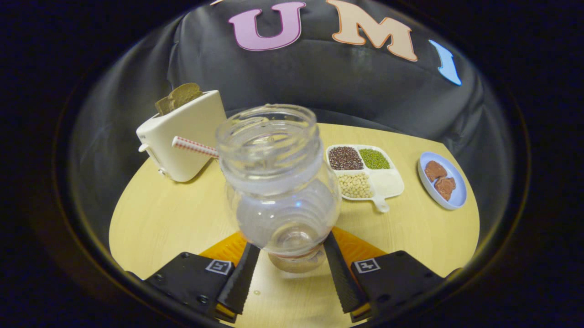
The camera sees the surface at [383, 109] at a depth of 48 centimetres.
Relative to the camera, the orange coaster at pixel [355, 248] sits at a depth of 10 centimetres.
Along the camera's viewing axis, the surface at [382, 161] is 26 centimetres out.
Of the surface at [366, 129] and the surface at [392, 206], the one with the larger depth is the surface at [366, 129].
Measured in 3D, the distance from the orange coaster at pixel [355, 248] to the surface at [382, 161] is 23 centimetres.
